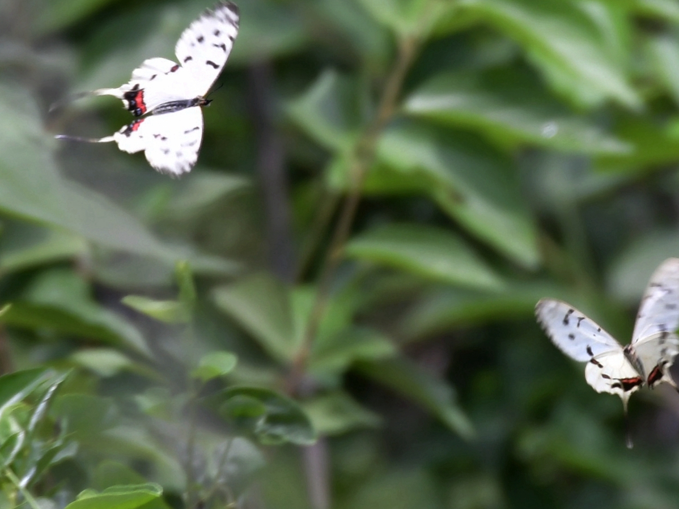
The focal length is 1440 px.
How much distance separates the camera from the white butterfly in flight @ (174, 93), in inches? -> 18.8 inches
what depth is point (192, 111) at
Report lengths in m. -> 0.466 metres
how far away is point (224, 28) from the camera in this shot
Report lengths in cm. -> 48.3 centimetres
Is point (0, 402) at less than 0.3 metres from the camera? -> No
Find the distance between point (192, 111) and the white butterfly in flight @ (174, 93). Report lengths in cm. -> 1.6 centimetres
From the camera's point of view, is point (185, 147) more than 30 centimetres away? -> Yes
